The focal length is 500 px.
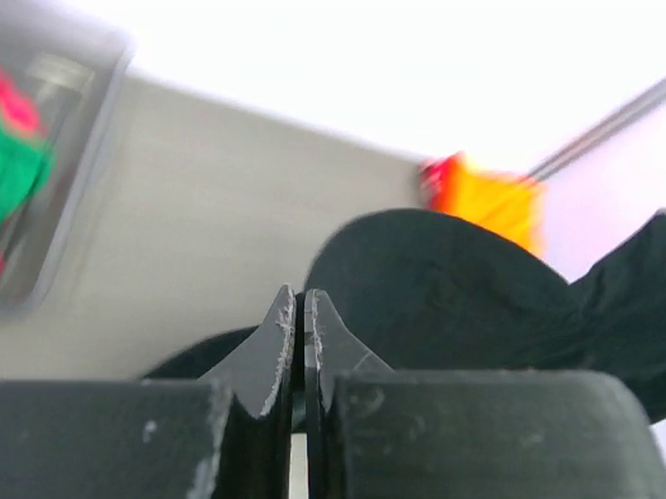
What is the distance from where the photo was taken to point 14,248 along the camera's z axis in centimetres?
55.2

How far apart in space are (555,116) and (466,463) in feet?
3.532

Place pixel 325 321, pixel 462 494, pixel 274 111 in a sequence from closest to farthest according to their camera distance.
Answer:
pixel 462 494
pixel 325 321
pixel 274 111

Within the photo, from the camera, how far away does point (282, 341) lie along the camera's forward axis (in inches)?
3.91

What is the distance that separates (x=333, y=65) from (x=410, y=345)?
0.621m

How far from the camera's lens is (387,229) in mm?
301

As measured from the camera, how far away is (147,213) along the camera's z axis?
0.655m

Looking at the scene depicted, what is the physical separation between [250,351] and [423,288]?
0.761 ft

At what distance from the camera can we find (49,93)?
26.01 inches

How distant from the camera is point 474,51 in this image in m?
0.818

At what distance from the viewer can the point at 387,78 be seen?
33.36 inches

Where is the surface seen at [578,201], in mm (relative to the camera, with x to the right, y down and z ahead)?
(509, -99, 1046)

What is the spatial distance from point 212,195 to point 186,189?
1.48 inches

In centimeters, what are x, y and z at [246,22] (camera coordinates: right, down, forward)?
(-12.8, -33.6, 72.3)

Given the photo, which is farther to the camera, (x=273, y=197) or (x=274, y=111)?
(x=274, y=111)

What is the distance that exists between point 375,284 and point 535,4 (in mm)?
662

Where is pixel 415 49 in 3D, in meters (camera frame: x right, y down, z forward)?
(0.133, -0.324, 0.799)

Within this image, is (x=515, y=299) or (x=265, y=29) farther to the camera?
(x=265, y=29)

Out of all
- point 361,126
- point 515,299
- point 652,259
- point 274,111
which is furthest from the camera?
point 361,126

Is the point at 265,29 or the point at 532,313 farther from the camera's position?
the point at 265,29

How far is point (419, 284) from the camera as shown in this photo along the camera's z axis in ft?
1.028

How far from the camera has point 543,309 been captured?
349 millimetres

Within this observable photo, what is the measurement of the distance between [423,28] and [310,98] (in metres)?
0.222
